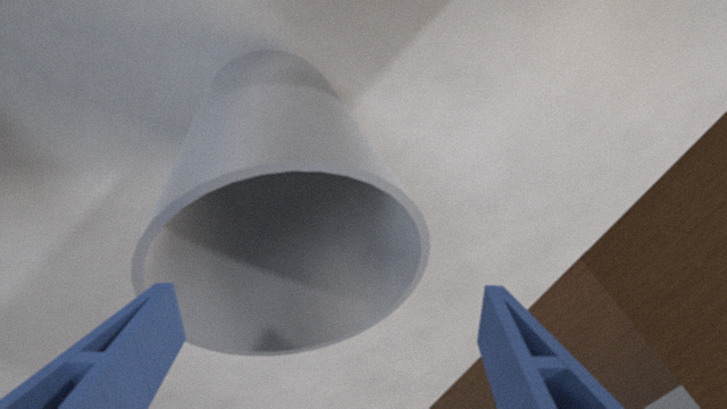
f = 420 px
Question: How far off is the cup at (284,227) from whoever took this picture?
Answer: 0.190 m.

Question: Depth check: is the spot at (311,295) in front of the spot at (348,365) from the camera's point of view?
Answer: Yep.

Question: the camera and the spot at (426,361) more than 0.2 m apart?
Answer: Yep.

Question: is the spot at (351,377) behind the spot at (297,144) depth-wise
Answer: Yep.

Question: The spot at (239,241) — depth?
Answer: 0.176 m.

Question: Straight-line distance, the cup at (284,227) to the spot at (348,365)?
Answer: 0.240 m.

Question: the camera and the spot at (97,69) more than 0.1 m apart?
Answer: Yep.

Question: Distance from the spot at (351,377) to the spot at (297,144)?
Answer: 0.349 m.

